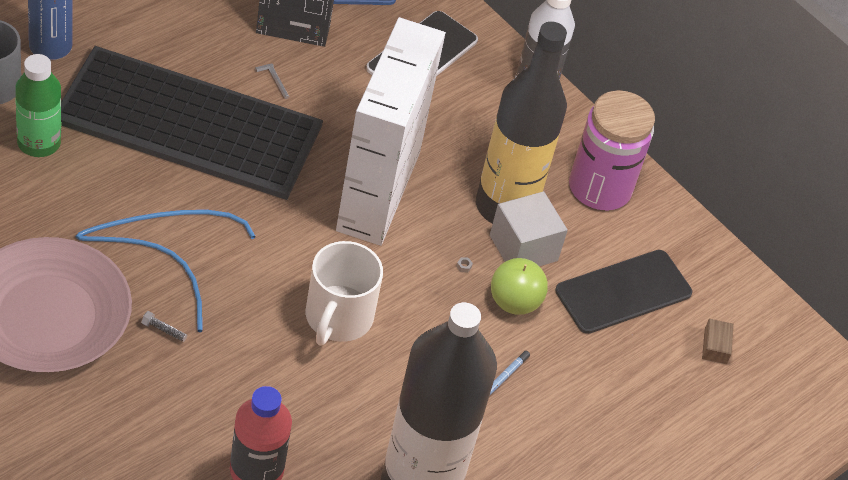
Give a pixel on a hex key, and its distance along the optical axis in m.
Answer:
(275,77), 2.479 m

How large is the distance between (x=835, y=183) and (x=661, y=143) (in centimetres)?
32.0

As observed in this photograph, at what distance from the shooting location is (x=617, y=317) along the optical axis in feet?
7.60

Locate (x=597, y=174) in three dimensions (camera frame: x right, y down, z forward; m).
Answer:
(0.208, -0.078, 2.373)

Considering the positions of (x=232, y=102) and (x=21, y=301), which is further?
(x=232, y=102)

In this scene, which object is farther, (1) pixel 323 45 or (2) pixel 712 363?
(1) pixel 323 45

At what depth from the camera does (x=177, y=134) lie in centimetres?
238.4

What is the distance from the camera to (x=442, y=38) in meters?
2.27

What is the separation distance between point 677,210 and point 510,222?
249 mm

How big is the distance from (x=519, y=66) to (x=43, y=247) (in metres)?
0.65

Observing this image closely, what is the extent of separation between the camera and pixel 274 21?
8.227 ft

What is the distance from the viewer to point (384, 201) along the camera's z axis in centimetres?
228.1

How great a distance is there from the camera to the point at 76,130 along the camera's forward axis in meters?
2.38

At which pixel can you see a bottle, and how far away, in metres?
(261, 437), 2.037 metres

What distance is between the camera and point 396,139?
2197mm

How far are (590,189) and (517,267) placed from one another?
0.18 meters

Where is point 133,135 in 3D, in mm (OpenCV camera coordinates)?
(-348, -125, 2375)

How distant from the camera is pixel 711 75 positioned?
8.659 feet

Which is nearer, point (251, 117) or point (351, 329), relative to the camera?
point (351, 329)
